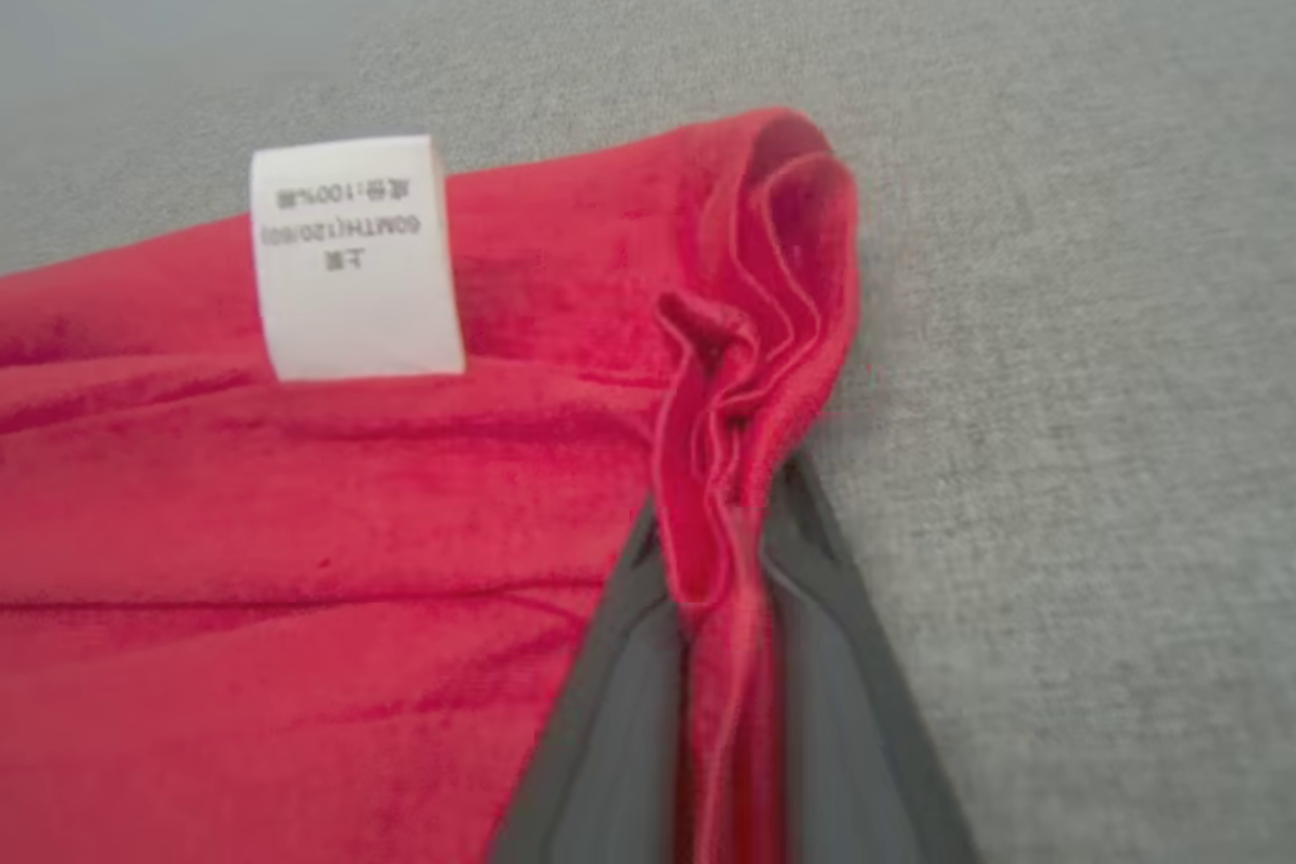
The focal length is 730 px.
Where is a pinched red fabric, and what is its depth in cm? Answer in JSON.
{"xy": [725, 509], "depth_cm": 8.2}
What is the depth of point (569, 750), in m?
0.059
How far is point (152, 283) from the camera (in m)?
0.128
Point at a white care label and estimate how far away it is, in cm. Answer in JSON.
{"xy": [356, 258], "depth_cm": 10.0}
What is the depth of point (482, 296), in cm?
11.5
